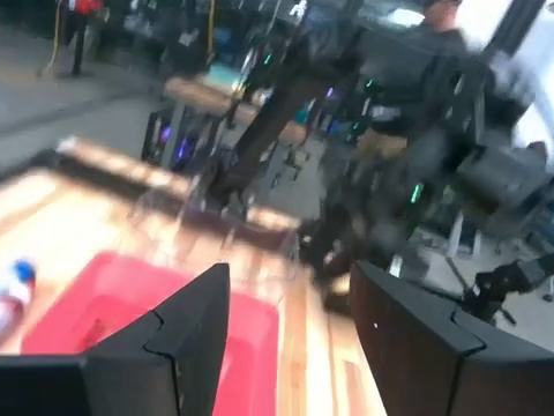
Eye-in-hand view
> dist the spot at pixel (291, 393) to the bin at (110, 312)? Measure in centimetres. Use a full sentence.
A straight line from the spot at pixel (291, 393) to the bin at (110, 312) would be 26.1 centimetres long.
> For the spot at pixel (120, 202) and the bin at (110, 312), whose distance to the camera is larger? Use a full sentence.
Comparing the bin at (110, 312) and the spot at pixel (120, 202), the more distant object is the spot at pixel (120, 202).
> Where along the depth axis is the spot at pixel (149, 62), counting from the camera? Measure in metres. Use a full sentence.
The depth of the spot at pixel (149, 62) is 4.831 metres.
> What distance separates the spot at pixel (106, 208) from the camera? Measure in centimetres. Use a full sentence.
The camera sees the spot at pixel (106, 208) at a depth of 70.9 centimetres.
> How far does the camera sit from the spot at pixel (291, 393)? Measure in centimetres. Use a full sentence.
In camera coordinates, the spot at pixel (291, 393) has a depth of 48.1 centimetres.
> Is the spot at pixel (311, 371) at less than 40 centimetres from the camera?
No
